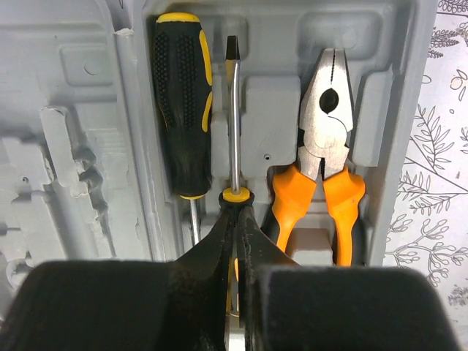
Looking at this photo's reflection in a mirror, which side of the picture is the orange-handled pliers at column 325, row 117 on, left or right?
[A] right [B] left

B

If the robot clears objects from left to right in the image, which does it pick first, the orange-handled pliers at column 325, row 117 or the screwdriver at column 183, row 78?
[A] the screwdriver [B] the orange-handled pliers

A

